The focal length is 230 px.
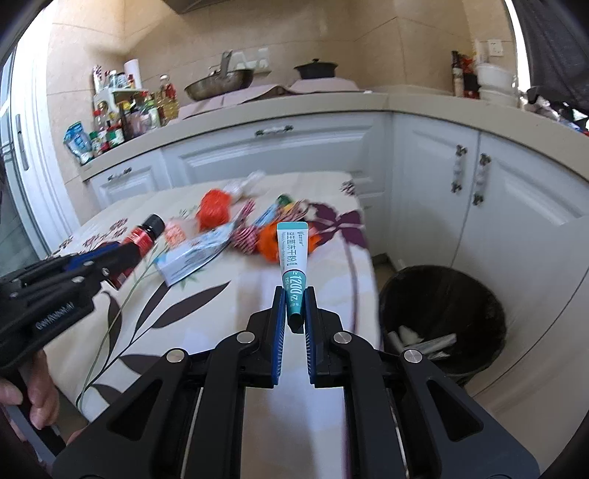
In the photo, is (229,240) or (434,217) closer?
(229,240)

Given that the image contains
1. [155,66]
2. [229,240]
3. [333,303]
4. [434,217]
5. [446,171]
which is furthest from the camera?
[155,66]

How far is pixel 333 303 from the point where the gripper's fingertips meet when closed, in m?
0.061

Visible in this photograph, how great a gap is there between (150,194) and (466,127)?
83.4 centimetres

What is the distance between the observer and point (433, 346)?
14.78 inches

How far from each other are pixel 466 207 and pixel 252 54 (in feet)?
3.685

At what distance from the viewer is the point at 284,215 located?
0.254 m

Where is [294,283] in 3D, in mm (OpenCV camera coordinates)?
(-1, 25, 120)

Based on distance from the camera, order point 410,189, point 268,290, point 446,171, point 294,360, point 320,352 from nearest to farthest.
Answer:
point 320,352 → point 294,360 → point 268,290 → point 446,171 → point 410,189

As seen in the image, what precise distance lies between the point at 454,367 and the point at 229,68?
1.411 m

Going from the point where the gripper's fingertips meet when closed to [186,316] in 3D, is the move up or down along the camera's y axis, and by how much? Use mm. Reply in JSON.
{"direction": "down", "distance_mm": 36}

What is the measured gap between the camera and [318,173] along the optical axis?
46.3cm

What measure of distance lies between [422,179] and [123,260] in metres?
0.718

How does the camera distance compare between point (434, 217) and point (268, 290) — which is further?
point (434, 217)

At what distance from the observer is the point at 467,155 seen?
381mm

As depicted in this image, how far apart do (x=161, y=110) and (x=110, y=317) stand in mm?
965

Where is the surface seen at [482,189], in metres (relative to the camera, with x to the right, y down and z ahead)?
(0.398, -0.102, 0.355)

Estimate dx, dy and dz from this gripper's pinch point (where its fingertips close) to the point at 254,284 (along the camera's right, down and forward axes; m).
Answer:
(-0.040, 0.008, 0.081)

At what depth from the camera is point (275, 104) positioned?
0.596 m

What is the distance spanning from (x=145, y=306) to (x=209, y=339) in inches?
3.78

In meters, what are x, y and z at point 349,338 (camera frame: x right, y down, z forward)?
(0.020, 0.037, 0.076)

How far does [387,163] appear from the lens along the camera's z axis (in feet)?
2.480

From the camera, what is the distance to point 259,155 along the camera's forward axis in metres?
0.692

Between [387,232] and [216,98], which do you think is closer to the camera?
[216,98]

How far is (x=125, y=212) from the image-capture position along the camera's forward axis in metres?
0.463

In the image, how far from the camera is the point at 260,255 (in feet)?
0.811

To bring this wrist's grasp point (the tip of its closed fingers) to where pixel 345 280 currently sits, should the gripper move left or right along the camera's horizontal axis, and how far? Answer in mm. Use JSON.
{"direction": "right", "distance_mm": 43}
